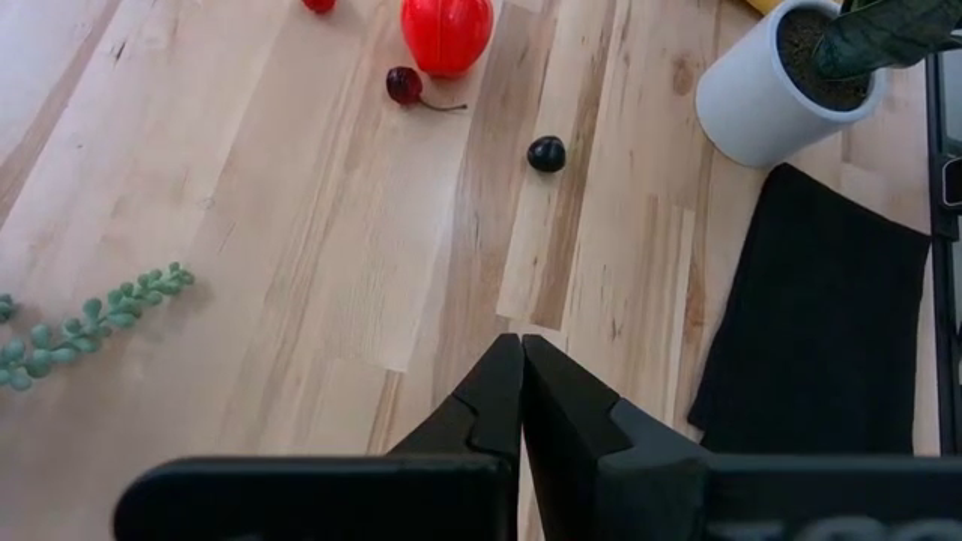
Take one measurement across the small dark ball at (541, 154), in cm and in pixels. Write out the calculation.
Real size: about 2.5 cm
Opposite edges: (528, 154), (565, 154)
Size in the image = 565 - 528 = 37 px
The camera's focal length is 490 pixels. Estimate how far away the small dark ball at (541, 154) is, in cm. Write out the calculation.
Distance from the camera = focal length * real size / size in the image = 490 * 2.5 / 37 = 33.1 cm
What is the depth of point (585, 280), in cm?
32.5
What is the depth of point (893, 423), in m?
0.34
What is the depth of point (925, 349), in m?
0.38
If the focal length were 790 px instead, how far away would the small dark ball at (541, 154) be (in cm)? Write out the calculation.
Distance from the camera = focal length * real size / size in the image = 790 * 2.5 / 37 = 53.4 cm
